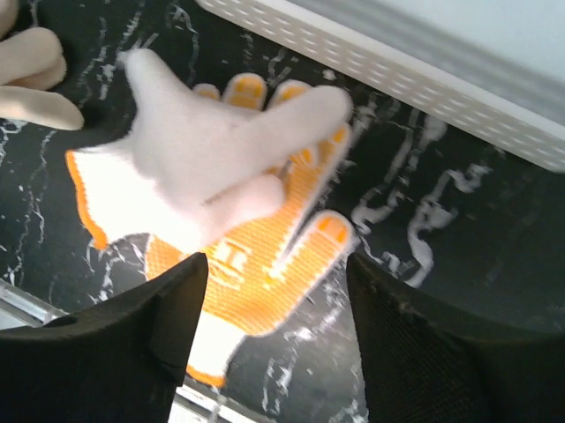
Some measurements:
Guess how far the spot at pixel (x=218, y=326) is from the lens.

The camera is 10.1 in from the spot at pixel (x=218, y=326).

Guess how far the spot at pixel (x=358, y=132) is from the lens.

The camera is 9.5 in from the spot at pixel (x=358, y=132).

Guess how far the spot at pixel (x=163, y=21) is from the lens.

The camera is 9.8 in from the spot at pixel (x=163, y=21).

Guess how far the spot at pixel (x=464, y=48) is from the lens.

The camera is 8.8 in from the spot at pixel (x=464, y=48).

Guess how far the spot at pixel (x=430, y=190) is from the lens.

The camera is 9.4 in from the spot at pixel (x=430, y=190).

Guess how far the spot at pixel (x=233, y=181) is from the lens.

The camera is 8.1 in from the spot at pixel (x=233, y=181).

